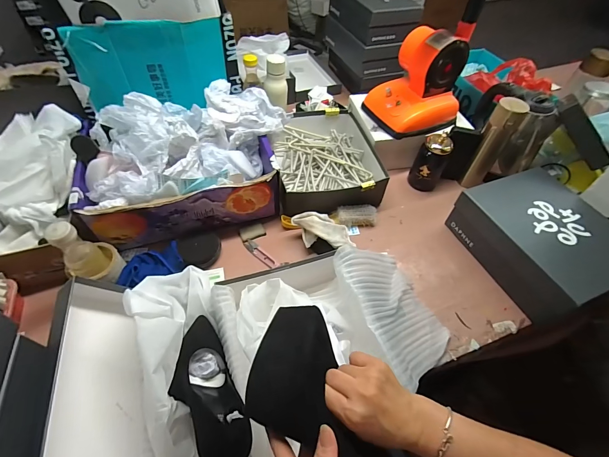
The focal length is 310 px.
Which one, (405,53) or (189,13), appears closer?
(189,13)

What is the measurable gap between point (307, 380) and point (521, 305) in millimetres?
541

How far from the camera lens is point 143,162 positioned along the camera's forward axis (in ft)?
2.116

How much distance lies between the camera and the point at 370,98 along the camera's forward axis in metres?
0.851

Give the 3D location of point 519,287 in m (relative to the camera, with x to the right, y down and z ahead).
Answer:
(0.433, 0.120, 0.632)

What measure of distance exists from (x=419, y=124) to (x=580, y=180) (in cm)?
42.8

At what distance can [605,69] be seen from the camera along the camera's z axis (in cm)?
90.2

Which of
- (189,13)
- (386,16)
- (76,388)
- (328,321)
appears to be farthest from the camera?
(386,16)

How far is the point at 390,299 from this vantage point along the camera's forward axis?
584 millimetres

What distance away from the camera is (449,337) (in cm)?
60.4

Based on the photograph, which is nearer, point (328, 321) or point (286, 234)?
point (328, 321)

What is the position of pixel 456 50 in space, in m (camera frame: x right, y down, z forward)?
(0.370, -0.433, 0.765)

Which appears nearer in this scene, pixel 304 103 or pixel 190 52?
pixel 190 52

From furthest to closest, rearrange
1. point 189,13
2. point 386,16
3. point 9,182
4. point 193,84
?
1. point 386,16
2. point 193,84
3. point 189,13
4. point 9,182

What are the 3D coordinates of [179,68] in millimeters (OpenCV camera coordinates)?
(-282, -361, 710)

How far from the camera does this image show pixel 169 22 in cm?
64.6

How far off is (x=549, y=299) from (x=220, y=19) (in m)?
0.857

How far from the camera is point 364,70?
1.022 m

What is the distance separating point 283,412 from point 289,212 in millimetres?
493

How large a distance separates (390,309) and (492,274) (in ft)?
0.968

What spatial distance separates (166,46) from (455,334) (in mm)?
845

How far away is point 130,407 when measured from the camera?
43.5cm

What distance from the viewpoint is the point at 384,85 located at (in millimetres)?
840
